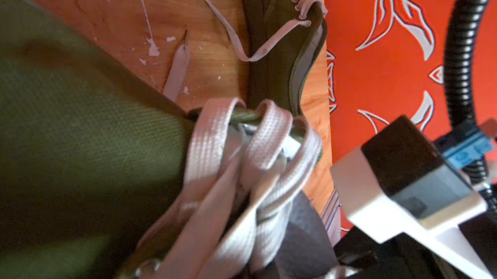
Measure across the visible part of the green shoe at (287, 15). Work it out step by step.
Real size ≈ 9.3 cm
Edges: (246, 18), (324, 14)
Size in pixels = √((324 - 246)² + (18 - 14)²) = 78 px
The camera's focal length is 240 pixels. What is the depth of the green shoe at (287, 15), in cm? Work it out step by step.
Depth = focal length · real size / size in pixels = 240 · 9.3 / 78 = 28.6 cm
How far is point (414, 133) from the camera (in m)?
0.114
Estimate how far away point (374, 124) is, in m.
0.696
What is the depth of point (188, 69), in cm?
22.6
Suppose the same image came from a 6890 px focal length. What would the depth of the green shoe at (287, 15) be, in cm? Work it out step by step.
Depth = focal length · real size / size in pixels = 6890 · 9.3 / 78 = 821.5 cm
